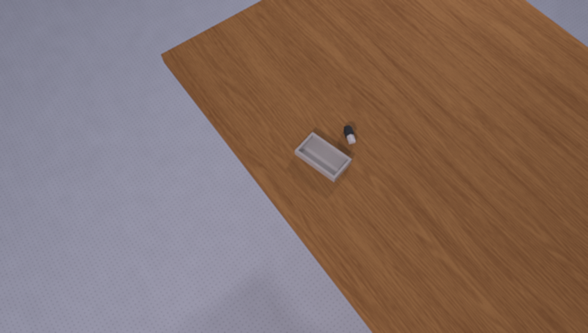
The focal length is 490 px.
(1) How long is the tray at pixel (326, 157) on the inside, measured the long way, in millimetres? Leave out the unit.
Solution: 80
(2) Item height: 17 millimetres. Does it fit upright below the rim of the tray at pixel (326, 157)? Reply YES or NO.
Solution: NO
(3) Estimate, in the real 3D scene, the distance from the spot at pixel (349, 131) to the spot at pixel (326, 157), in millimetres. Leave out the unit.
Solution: 64
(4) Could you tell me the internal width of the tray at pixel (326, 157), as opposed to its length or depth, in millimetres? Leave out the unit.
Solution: 41
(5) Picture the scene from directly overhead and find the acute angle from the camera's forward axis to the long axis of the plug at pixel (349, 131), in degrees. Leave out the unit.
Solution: 12
